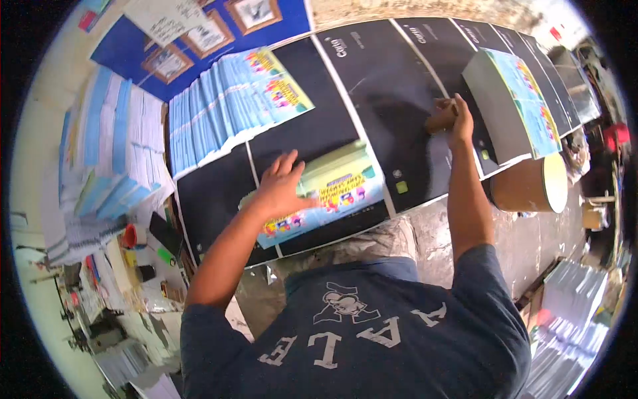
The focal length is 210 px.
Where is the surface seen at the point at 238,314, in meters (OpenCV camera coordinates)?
(-0.643, 0.849, 1.268)

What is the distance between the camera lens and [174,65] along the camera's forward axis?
38.9 centimetres

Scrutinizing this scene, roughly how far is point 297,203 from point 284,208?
29 mm

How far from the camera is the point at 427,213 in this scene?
1.172 meters

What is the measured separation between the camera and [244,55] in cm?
47.2

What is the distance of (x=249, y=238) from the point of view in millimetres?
326

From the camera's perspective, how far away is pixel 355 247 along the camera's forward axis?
1.628 ft

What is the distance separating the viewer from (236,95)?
0.449m

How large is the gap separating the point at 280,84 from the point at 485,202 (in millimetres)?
555

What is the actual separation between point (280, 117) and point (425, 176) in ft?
1.251

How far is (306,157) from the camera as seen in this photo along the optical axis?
0.456m

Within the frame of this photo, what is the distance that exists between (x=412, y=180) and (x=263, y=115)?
0.390 metres

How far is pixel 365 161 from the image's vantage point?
1.358 feet

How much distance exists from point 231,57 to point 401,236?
0.714 metres

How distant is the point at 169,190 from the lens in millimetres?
481

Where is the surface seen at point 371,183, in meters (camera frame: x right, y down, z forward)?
(0.102, -0.039, 0.432)

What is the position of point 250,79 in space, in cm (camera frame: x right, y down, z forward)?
(-20.1, -33.1, 46.0)

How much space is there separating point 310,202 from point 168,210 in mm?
441
